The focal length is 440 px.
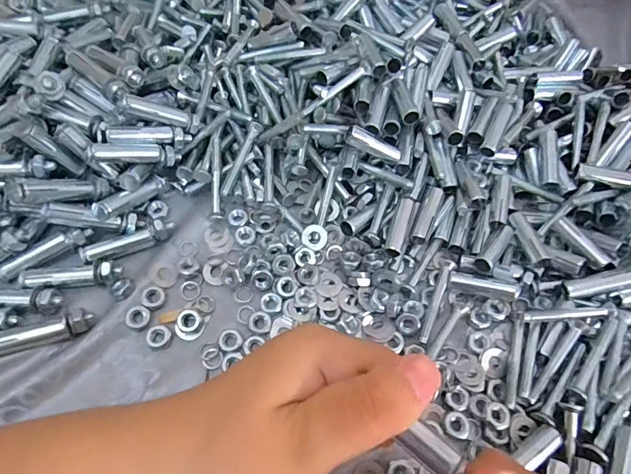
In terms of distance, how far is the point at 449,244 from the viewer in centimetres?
28.8

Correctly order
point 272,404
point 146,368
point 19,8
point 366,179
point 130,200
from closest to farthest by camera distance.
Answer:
1. point 272,404
2. point 146,368
3. point 130,200
4. point 366,179
5. point 19,8

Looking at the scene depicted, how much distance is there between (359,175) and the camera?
30.2cm

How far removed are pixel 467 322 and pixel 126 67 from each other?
27.5 centimetres

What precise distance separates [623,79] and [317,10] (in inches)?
9.83

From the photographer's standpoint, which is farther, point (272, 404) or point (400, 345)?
point (400, 345)

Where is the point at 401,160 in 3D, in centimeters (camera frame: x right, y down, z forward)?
(5.8, -5.2, 29.6)

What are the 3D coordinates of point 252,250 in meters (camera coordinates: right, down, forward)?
(-0.040, 0.009, 0.282)

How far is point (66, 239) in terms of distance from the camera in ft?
0.856

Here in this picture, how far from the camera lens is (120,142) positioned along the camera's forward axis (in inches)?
10.74

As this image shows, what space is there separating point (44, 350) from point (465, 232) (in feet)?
0.855

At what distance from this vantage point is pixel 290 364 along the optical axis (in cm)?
15.4

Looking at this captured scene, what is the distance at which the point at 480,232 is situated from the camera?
28.8cm

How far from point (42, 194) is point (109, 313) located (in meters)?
0.078

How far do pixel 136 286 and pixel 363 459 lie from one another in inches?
6.22

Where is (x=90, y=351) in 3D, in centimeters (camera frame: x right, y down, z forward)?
(-12.3, 6.3, 23.9)

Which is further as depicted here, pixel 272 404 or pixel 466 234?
pixel 466 234

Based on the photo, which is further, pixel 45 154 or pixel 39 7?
pixel 39 7

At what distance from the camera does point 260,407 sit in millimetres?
147

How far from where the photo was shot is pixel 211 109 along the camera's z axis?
30.8 cm

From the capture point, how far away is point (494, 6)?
1.197 feet

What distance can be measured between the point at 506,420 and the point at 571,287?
9.1 cm

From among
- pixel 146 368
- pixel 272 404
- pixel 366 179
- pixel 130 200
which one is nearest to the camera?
pixel 272 404
